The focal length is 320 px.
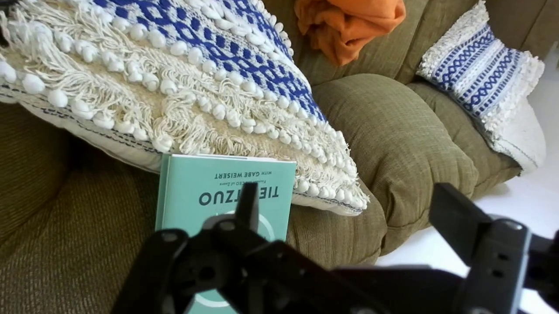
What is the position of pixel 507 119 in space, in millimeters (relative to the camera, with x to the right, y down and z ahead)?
(850, -148, 1209)

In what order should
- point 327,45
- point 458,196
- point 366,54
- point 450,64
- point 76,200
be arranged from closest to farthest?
point 458,196
point 76,200
point 327,45
point 366,54
point 450,64

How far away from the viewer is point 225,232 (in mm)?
112

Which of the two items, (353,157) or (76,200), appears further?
(353,157)

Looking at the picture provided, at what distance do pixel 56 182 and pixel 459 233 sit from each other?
38.0 centimetres

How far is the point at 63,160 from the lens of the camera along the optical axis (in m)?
0.353

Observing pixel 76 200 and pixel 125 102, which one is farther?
pixel 76 200

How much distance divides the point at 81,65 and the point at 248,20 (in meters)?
0.285

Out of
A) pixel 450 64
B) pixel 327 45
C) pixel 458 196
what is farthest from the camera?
pixel 450 64

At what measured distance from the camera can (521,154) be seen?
4.127 ft

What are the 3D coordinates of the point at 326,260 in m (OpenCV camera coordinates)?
(0.076, 0.173, 0.541)

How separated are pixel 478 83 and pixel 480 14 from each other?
1.028ft

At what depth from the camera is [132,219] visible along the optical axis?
1.195 feet

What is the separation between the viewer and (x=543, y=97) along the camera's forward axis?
139.9 centimetres

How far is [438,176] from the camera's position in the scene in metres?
0.855

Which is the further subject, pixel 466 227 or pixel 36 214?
pixel 36 214

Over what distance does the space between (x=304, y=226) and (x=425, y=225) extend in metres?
0.477

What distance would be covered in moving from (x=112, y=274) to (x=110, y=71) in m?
0.202

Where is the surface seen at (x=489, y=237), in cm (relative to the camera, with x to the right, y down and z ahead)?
(7.0, 2.7, 10.8)

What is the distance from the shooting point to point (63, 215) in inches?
13.23

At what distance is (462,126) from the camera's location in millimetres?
1170

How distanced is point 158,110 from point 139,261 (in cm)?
23.1

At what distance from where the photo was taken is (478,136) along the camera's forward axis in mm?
1187
